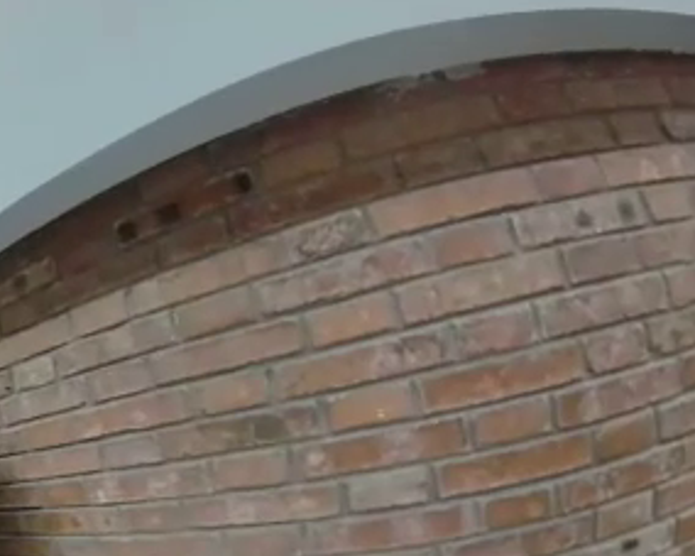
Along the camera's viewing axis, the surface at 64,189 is 16.9 in out.
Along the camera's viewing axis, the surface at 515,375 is 20.0 in out.
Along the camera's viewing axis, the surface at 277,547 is 17.4 in out.
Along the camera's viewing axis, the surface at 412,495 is 18.5 in out.
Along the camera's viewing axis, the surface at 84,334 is 19.3 in out.
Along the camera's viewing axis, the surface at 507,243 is 21.3 in out.
